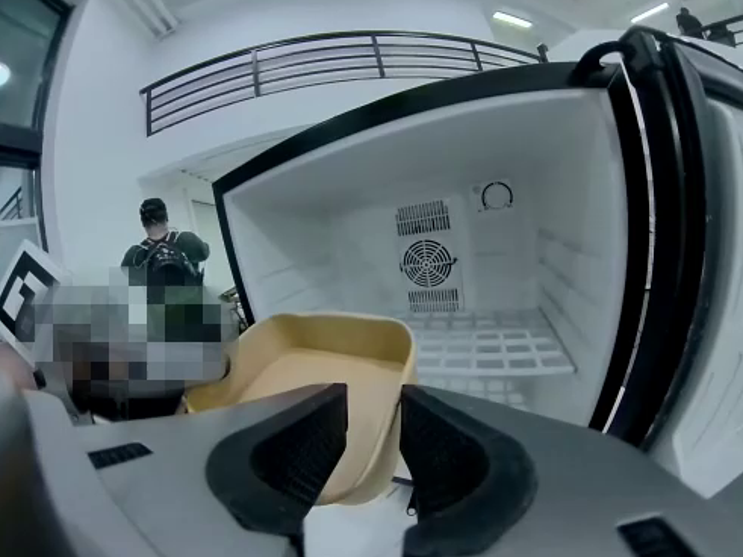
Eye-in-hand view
- Is the fan grille located at (427, 264) or is the tan container located at (286, 353) the farther one from the camera?
a. the fan grille
b. the tan container
- a
- Can the hand, opened 4 in, get around the fan grille located at (427, 264)?
a. Yes
b. No
- a
